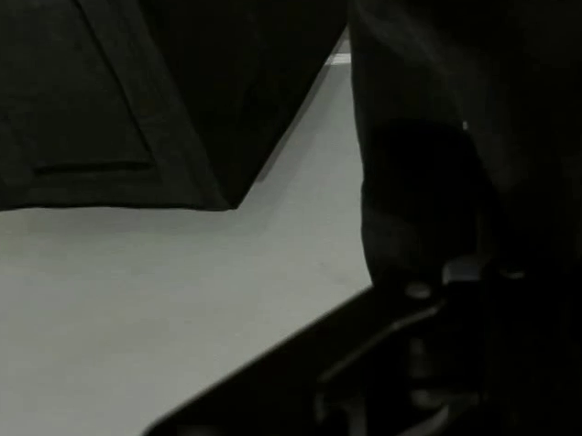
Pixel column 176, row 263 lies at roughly 1.18 m from the camera.
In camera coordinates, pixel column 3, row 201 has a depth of 1.22 m.
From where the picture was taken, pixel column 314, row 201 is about 1.19 m away.
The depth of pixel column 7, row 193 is 1.20 m.
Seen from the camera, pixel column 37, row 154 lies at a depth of 1.11 m.
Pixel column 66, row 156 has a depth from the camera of 1.09 m.
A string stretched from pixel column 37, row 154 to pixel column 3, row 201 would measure 0.16 m.
